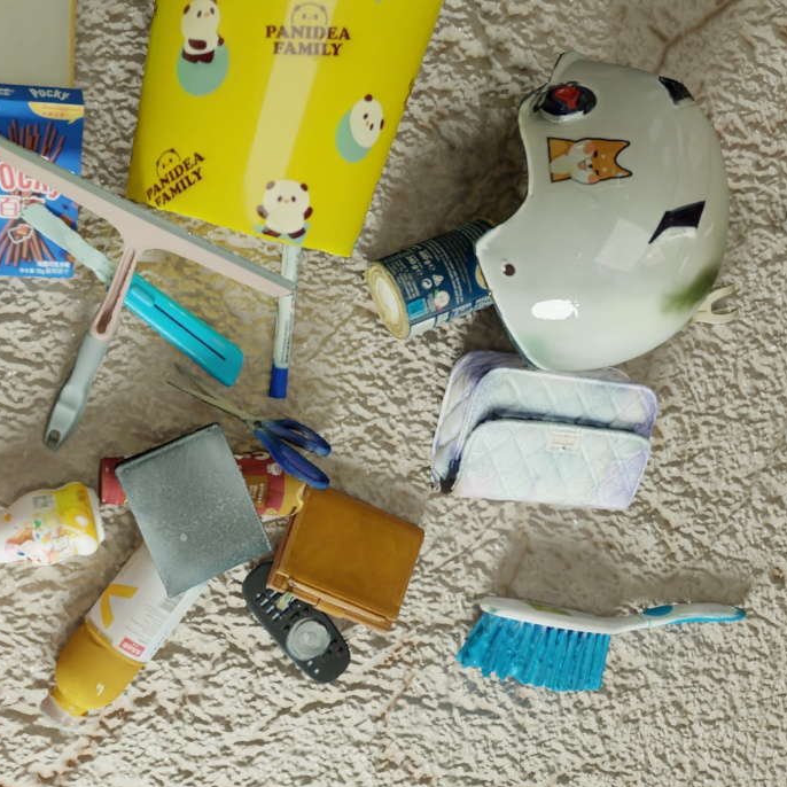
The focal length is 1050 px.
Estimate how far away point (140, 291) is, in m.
0.85
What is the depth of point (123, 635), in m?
0.88
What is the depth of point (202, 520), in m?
0.86
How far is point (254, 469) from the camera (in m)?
0.88
